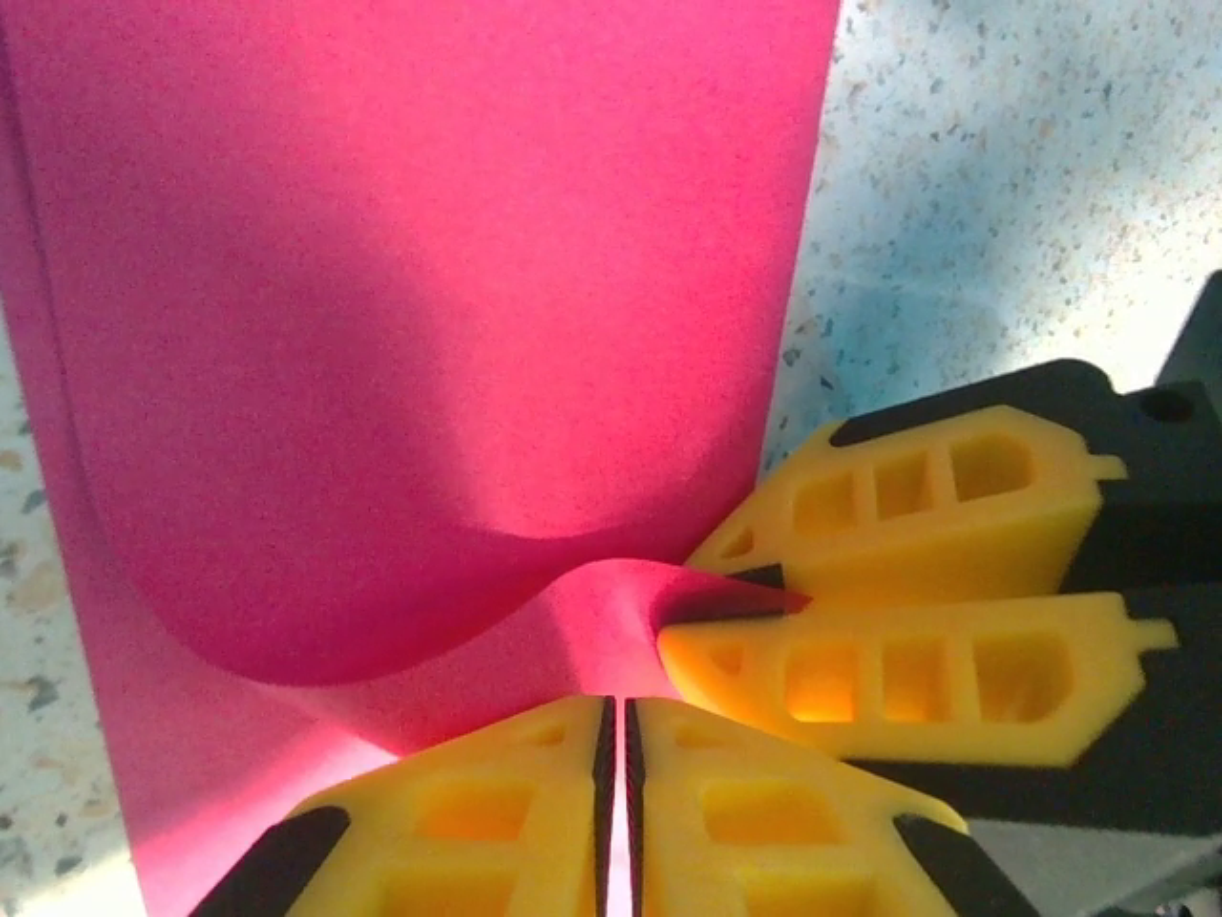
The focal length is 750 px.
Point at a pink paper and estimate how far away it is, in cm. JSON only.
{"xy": [396, 295], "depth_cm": 8.3}
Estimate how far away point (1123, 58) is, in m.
0.166
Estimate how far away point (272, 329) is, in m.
0.076
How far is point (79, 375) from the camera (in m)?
0.067
